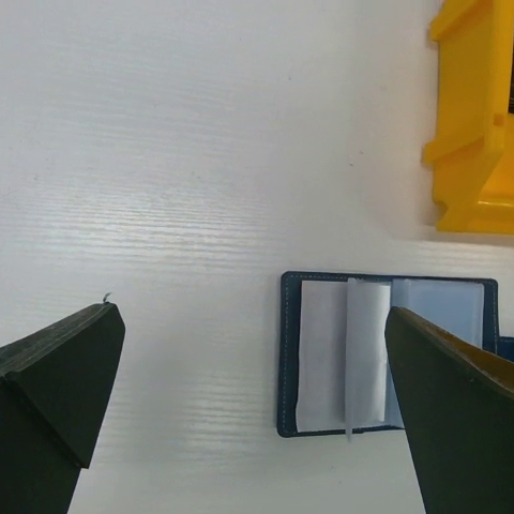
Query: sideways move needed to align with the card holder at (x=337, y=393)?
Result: 5.1 cm right.
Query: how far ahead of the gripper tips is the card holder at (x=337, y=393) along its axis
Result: About 4.3 cm.
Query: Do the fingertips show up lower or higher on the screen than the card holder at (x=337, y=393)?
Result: Higher.
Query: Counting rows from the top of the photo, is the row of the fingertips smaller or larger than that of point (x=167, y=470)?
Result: Smaller.
